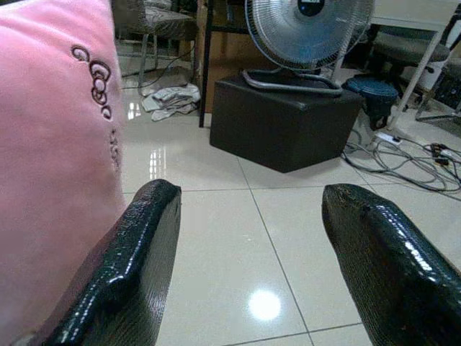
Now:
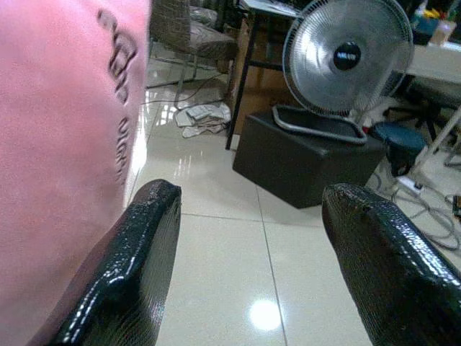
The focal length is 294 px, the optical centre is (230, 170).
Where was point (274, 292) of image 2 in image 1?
[274, 255]
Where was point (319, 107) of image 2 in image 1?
[291, 62]
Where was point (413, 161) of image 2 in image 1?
[389, 112]
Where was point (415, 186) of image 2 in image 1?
[394, 139]
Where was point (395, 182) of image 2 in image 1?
[374, 137]
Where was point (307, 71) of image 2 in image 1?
[274, 25]
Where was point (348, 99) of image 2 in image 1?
[319, 47]
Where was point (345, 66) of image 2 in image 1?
[310, 11]
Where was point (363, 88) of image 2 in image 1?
[331, 33]
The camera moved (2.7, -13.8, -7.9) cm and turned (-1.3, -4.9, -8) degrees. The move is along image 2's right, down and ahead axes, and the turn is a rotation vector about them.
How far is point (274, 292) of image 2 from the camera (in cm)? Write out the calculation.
Same point in image 1: (274, 255)
Lens distortion: small
Without the rotation = (274, 255) rotated by (1.3, 4.9, 8) degrees = (288, 256)
Disparity in y = 256 − 292 = -36 px
Pixels from centre = 256 − 170 = 86 px
Depth = (focal length × move down − pixels from centre × move ahead) / disparity = (294 × (-13.8) − 86 × (-7.9)) / (-36) = (-4057.2 − (-679.4)) / (-36) = -3377.8 / (-36) = 93.8 cm
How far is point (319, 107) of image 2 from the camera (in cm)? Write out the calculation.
Same point in image 1: (291, 62)
Lens distortion: small
Without the rotation = (291, 62) rotated by (1.3, 4.9, 8) degrees = (334, 63)
Disparity in y = 63 − 107 = -44 px
Pixels from centre = 63 − 170 = -107 px
Depth = (focal length × move down − pixels from centre × move ahead) / disparity = (294 × (-13.8) − (-107) × (-7.9)) / (-44) = (-4057.2 − 845.3) / (-44) = -4902.5 / (-44) = 111.4 cm
